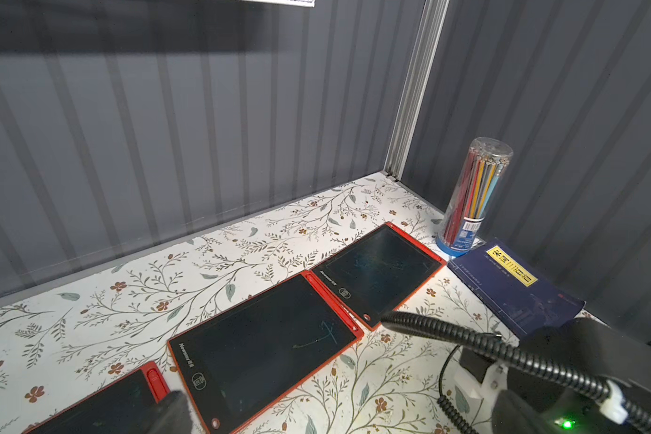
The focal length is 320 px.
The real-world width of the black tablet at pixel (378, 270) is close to 0.137 m.
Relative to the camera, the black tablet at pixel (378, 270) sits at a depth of 0.548 m.
